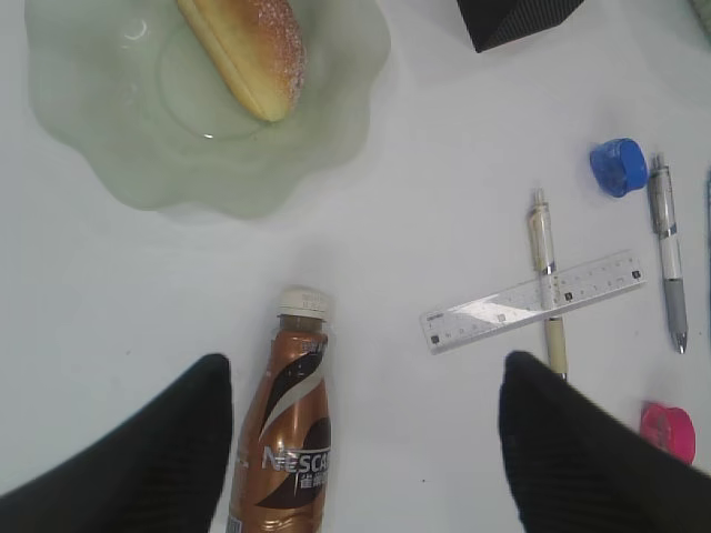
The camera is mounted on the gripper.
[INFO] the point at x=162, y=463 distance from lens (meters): 0.082
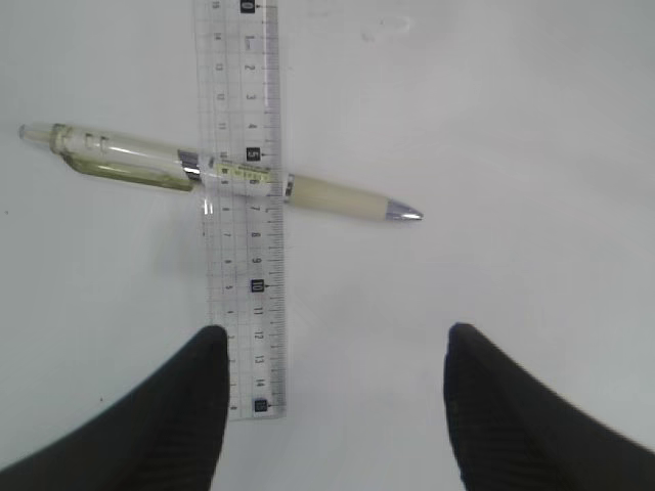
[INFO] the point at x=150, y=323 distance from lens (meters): 0.193
